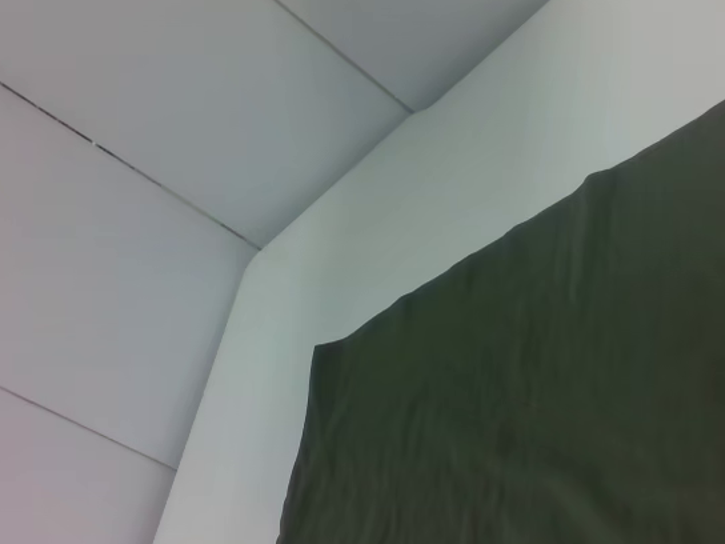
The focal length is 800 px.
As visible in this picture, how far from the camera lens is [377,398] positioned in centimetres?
69.6

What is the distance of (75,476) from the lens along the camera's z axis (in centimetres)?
94.6

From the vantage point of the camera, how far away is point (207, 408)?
103.8 cm

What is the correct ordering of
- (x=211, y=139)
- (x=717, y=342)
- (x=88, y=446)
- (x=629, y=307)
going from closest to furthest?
(x=717, y=342) < (x=629, y=307) < (x=88, y=446) < (x=211, y=139)

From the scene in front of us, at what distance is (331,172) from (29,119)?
0.404m

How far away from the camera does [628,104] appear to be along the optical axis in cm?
62.5

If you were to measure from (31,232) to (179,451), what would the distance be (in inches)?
13.10

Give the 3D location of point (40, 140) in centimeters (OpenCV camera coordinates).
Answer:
(-42.6, -17.4, 109.7)

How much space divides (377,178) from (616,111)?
398mm

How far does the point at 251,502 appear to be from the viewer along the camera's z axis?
79.1 centimetres

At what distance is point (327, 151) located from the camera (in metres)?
1.075

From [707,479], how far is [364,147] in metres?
0.737

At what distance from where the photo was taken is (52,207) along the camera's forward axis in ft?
3.509

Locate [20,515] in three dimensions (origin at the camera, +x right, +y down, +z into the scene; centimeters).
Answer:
(-37.2, 26.6, 89.2)

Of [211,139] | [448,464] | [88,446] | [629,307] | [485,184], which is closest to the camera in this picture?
[629,307]

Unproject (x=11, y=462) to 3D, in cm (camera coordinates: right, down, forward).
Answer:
(-38.9, 21.1, 91.0)

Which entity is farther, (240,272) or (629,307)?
(240,272)

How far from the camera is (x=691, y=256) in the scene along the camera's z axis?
0.481 m

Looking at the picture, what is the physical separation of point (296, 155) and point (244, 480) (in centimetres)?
45.5

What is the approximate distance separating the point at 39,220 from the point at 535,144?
659 mm

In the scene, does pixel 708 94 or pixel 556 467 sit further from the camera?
pixel 708 94

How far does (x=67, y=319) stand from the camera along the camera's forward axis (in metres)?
1.020

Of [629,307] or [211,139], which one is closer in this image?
[629,307]
